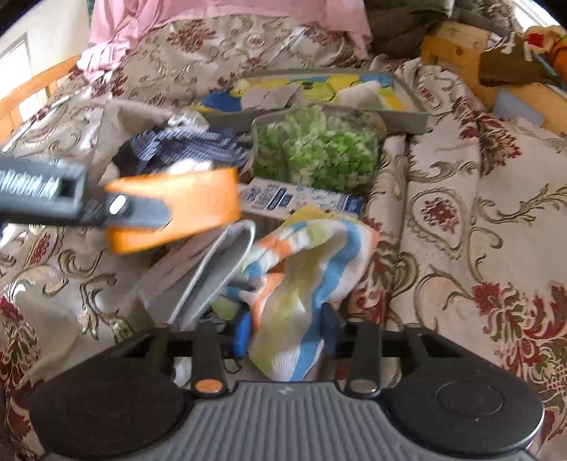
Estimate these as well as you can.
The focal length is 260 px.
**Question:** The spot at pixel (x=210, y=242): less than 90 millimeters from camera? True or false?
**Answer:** false

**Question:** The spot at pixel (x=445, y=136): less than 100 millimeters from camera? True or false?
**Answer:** false

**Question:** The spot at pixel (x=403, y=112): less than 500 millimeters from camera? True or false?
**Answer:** true

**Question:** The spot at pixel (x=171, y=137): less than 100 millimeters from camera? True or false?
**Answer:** false

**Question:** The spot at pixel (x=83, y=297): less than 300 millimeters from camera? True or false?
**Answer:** true

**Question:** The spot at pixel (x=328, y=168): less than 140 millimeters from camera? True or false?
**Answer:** false

